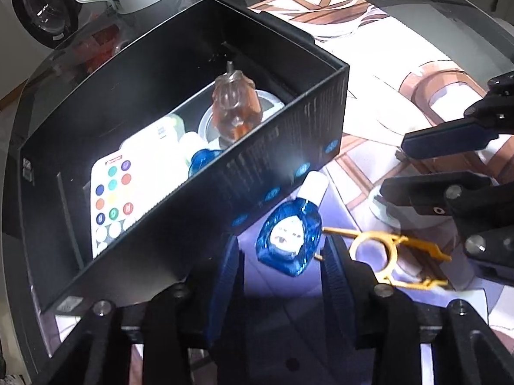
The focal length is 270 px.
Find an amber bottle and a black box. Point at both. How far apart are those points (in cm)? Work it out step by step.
Amber bottle: at (235, 108), depth ≈ 13.0 cm
Black box: at (283, 138), depth ≈ 10.7 cm
Gap in the image plane ≈ 3.0 cm
Depth gap = 13.0 − 10.7 = 2.3 cm
Total distance = √(gap in the image plane² + depth gap²) = √(3.0² + 2.3²) = 3.8 cm
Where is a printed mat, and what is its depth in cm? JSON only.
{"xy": [392, 65], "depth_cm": 19.9}
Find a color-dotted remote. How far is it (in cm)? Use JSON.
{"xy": [114, 203], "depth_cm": 13.6}
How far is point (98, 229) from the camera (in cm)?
12.9
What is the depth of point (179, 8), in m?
0.298
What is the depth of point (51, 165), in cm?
14.3
